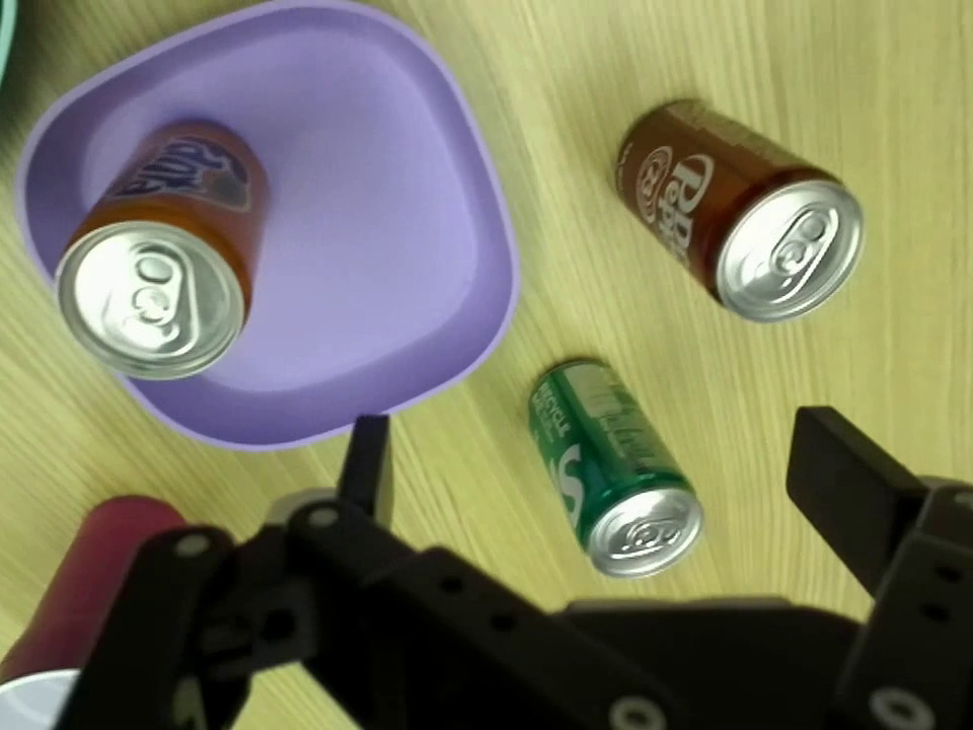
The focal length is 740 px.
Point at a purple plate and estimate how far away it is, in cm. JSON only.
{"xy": [374, 223], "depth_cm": 33.6}
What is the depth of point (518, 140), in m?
0.33
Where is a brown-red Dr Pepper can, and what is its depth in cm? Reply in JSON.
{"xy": [716, 194], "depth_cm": 26.1}
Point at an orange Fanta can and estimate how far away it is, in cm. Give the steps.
Position in the image: (202, 203)
Endpoints: (103, 196), (249, 311)
Size in pixels = √((249 − 103)² + (311 − 196)²) = 186 px
Actual size ≈ 5.6 cm
Depth = focal length × actual size / size in pixels = 740 × 5.6 / 186 = 22.3 cm
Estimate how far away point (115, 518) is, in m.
0.38
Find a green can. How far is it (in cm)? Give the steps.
Position in the image: (607, 456)
Endpoints: (560, 363), (663, 569)
Size in pixels = √((663 − 560)² + (569 − 363)²) = 230 px
Actual size ≈ 11.2 cm
Depth = focal length × actual size / size in pixels = 740 × 11.2 / 230 = 36.0 cm
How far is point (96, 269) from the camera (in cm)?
21.6
